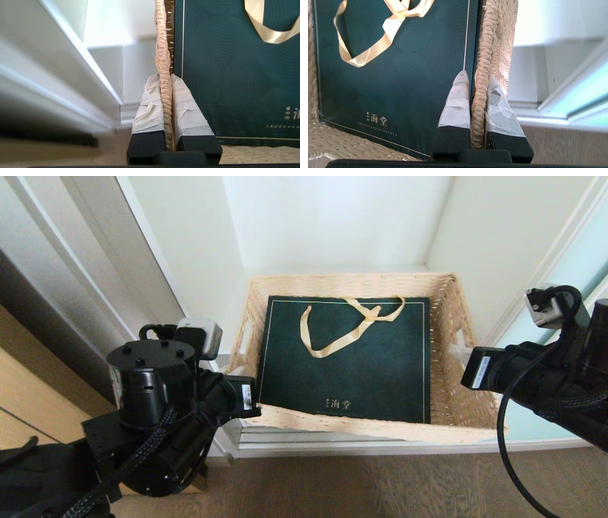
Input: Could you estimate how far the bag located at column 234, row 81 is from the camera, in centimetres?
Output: 17.4 cm
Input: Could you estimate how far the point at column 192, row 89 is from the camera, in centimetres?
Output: 18.0 cm
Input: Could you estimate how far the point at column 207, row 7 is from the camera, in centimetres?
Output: 16.8 cm
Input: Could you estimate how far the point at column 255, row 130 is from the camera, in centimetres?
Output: 17.3 cm
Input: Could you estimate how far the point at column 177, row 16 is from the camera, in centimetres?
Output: 17.2 cm
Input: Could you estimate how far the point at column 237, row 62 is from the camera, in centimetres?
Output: 17.2 cm
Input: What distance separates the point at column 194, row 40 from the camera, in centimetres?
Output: 17.3 cm
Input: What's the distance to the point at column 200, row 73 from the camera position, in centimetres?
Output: 17.7 cm
